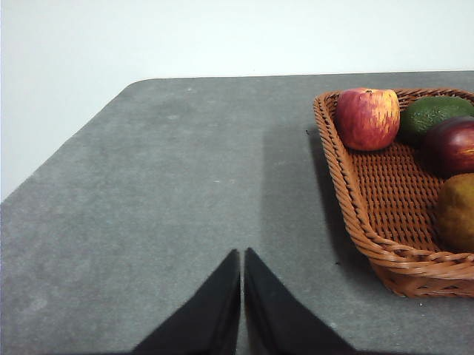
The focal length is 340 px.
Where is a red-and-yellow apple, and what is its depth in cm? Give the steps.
Position in the image: (367, 112)
Endpoints: (367, 89), (367, 150)
Size in pixels = 150 − 89 = 61 px
Actual size ≈ 6.7 cm
Depth = focal length × actual size / size in pixels = 340 × 6.7 / 61 = 37.3 cm
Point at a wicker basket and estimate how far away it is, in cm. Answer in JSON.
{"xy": [387, 195], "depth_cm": 32.4}
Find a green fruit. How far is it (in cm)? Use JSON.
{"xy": [424, 114], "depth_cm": 37.2}
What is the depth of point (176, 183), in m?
0.375
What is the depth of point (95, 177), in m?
0.390
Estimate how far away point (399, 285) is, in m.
0.225
